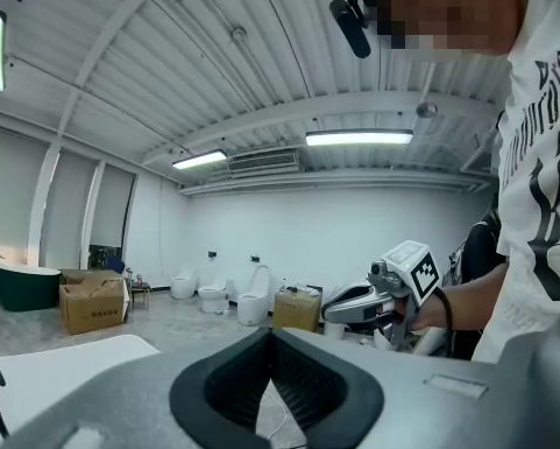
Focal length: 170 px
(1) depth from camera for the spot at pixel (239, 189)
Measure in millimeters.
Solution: about 4063 mm
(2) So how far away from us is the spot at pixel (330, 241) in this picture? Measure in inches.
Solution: about 128.5 in
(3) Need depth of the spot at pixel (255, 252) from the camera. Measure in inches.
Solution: about 146.4 in
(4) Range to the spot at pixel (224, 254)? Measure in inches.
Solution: about 156.7 in
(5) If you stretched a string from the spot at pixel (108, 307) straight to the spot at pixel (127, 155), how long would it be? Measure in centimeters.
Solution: about 297.2 cm
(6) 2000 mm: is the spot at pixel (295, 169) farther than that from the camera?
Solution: yes
